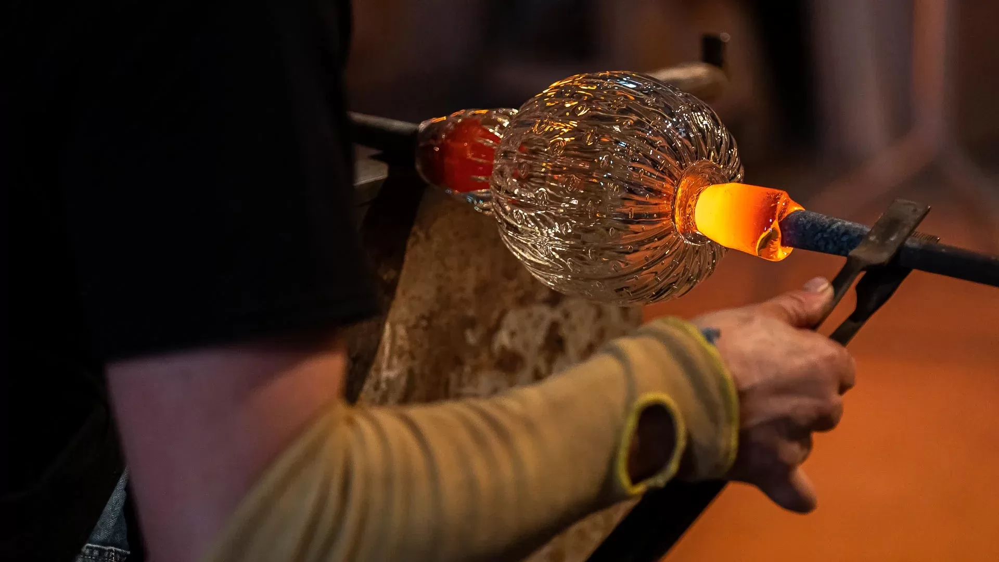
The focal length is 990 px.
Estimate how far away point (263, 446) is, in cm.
48.0
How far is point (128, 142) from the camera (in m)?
0.441
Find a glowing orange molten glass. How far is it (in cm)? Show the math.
Pixel: (744, 218)
Edge pixels: (694, 204), (791, 248)
Size in the image = √((791 − 694)² + (248 − 204)²) = 107 px
Actual size ≈ 6.4 cm
Depth = focal length × actual size ÷ size in the image = 990 × 6.4 ÷ 107 = 59.2 cm
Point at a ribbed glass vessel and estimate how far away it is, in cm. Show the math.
Pixel: (612, 186)
Edge pixels: (491, 180), (739, 180)
Size in the image = 739 − 491 = 248 px
Actual size ≈ 16.9 cm
Depth = focal length × actual size ÷ size in the image = 990 × 16.9 ÷ 248 = 67.5 cm
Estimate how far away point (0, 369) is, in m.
0.494
